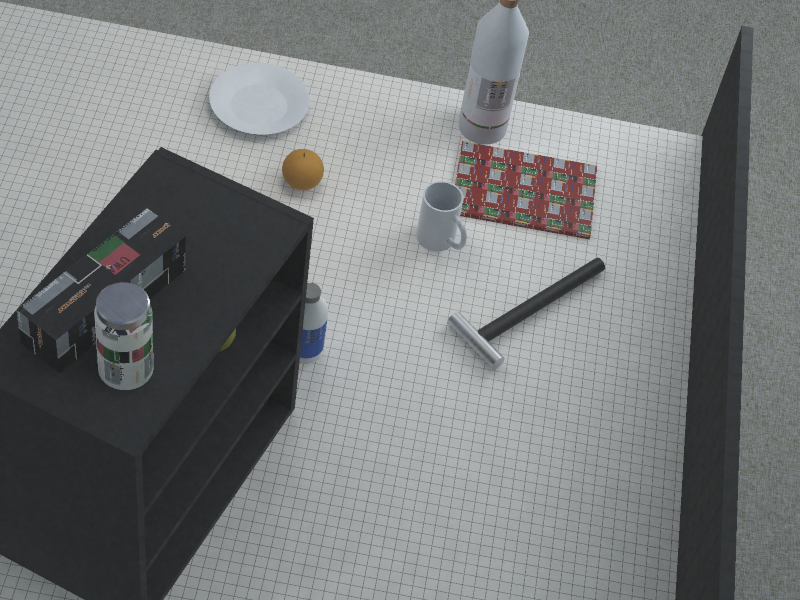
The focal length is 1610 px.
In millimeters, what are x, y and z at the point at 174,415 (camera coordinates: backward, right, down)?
(-2084, -291, 149)

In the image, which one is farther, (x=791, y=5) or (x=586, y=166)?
(x=791, y=5)

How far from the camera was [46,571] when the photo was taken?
2.237 m

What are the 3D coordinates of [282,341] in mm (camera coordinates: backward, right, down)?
(-2336, -170, 60)

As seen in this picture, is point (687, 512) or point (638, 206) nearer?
point (687, 512)

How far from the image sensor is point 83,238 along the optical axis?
2.060 meters

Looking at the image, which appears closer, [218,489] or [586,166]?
[218,489]

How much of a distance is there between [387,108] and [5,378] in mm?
1155

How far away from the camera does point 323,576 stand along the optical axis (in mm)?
2306

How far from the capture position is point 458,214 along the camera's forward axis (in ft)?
8.680

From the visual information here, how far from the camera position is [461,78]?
154.10 inches

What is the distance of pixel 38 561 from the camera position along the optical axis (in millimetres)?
2226

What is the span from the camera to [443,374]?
2546 millimetres

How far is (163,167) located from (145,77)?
0.769m

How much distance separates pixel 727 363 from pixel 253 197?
71.6 cm

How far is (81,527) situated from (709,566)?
0.829 metres

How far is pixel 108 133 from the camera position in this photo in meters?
2.781

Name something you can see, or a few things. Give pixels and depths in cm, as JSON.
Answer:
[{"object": "book", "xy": [526, 190], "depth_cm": 279.1}, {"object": "jar", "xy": [124, 336], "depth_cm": 183.5}]
